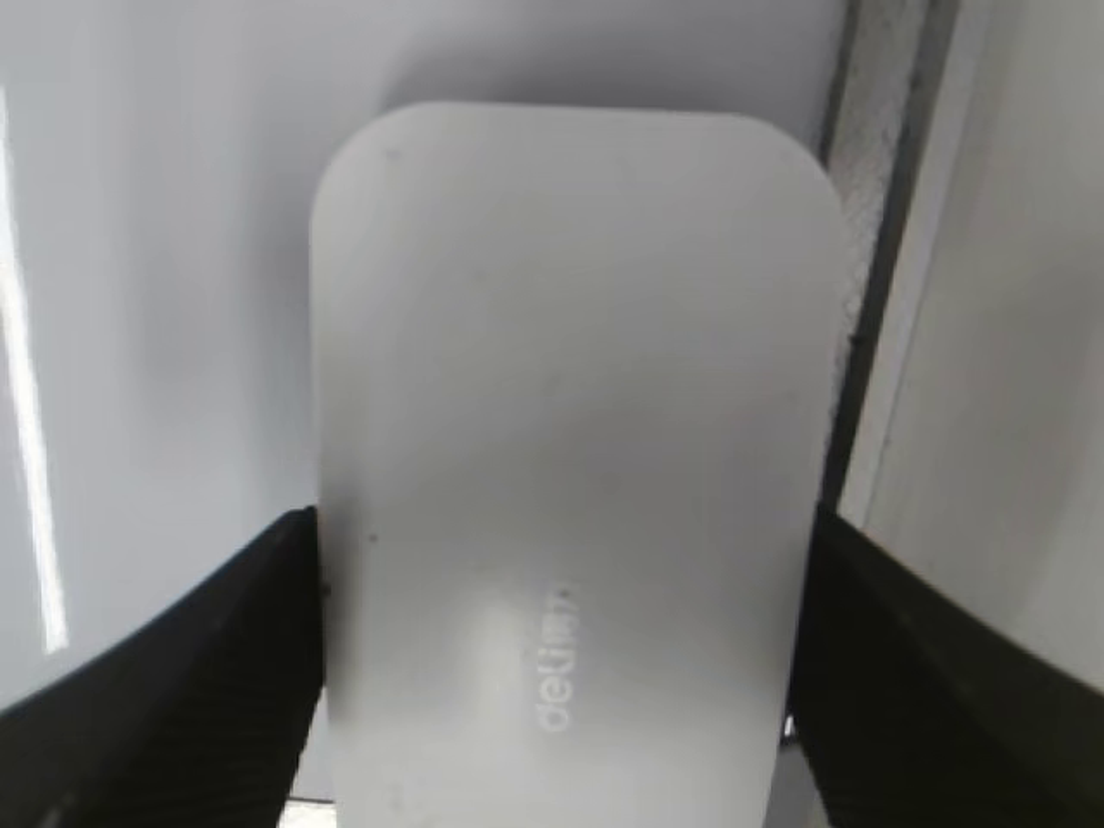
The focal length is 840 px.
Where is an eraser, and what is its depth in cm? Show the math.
Location: (570, 382)
Opposite edges: (321, 465), (820, 465)
Size in pixels = 820 − 321 = 499 px
True size ≈ 5.8 cm
Depth = focal length × true size / size in pixels = 840 × 5.8 / 499 = 9.8 cm
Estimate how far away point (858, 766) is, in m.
0.094
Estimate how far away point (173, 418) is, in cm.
14.7
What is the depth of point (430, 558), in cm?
10.0
